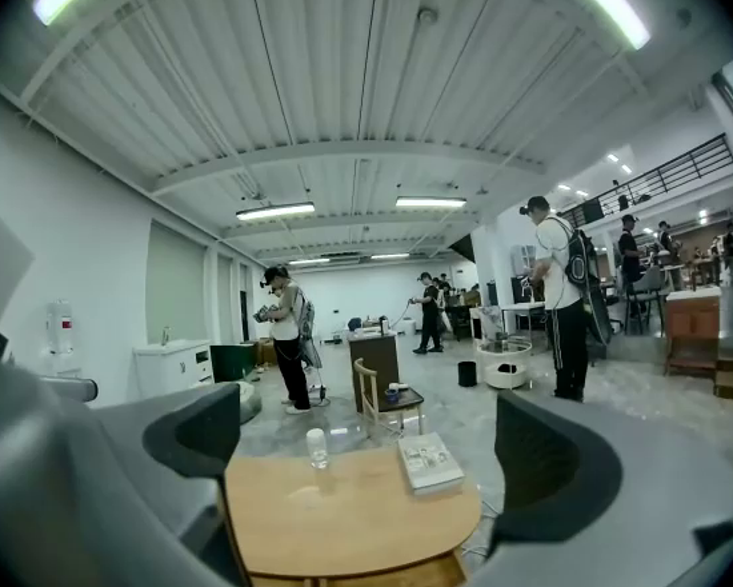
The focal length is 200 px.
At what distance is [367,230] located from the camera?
14.099 feet

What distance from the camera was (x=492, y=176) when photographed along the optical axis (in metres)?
2.56

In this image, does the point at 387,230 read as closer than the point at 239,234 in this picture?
No

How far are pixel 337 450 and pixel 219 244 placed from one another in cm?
434.0

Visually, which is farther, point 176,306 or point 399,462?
point 176,306

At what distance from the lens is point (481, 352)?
1.99m

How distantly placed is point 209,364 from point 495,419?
3.53m

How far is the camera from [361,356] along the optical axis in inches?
75.48

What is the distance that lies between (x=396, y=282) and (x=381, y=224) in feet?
4.69

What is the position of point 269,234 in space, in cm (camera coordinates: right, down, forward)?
(-201.2, -123.7, 387.4)

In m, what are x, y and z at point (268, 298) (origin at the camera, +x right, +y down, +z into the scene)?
(-2.540, 0.123, 4.922)

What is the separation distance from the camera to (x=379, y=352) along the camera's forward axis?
6.398 ft

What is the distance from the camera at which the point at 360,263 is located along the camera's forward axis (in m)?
4.82

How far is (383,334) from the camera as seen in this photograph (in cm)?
213.2

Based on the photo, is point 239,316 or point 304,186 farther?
point 239,316

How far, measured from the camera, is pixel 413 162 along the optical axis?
2361 millimetres

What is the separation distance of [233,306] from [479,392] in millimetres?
4991
